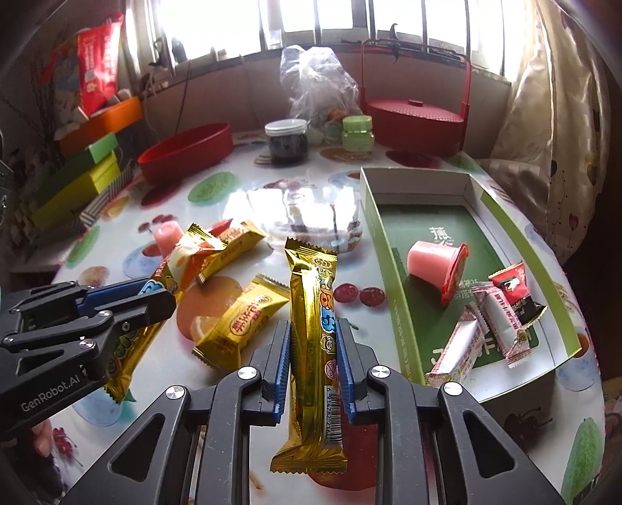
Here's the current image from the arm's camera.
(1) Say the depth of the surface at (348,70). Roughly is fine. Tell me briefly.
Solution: 43 cm.
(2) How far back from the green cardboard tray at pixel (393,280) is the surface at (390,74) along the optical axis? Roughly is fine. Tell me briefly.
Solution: Approximately 27 cm.
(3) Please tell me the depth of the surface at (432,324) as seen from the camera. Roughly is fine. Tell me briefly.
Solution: 15 cm or so.
